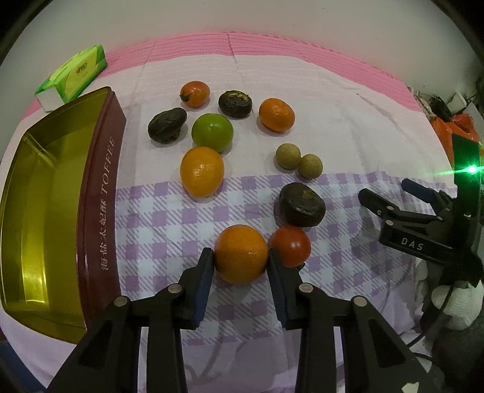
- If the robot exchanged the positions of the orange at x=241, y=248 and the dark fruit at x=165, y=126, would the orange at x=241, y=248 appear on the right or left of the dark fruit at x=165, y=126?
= left
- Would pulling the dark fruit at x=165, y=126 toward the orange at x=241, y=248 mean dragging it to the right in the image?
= yes
